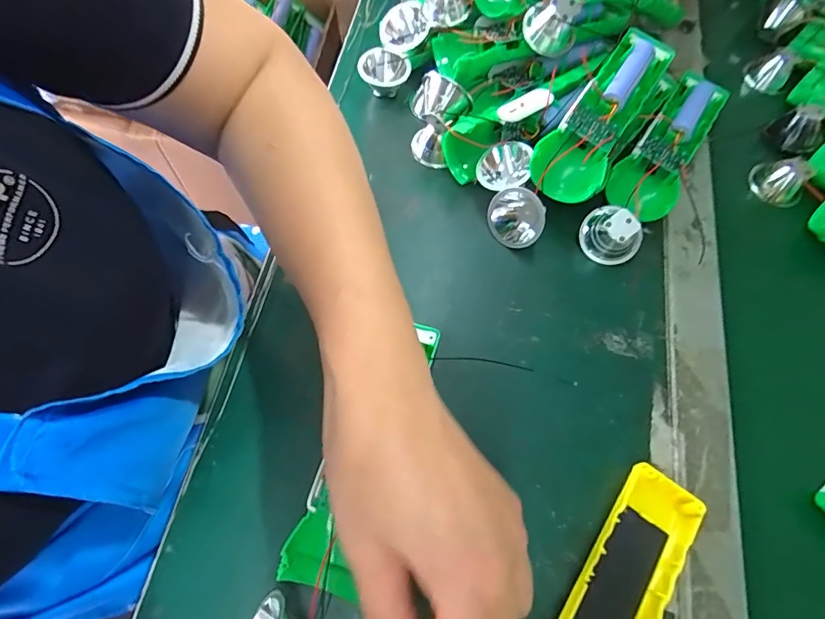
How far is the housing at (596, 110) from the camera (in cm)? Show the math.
Edge pixels: (642, 32), (551, 199)
Physical size ≈ 14.5 cm
Apparent size = √((642 − 551)² + (199 − 32)²) = 190 px
Focal length ≈ 440 px
Distance from the camera = focal length × physical size ÷ apparent size = 440 × 14.5 ÷ 190 = 33.6 cm
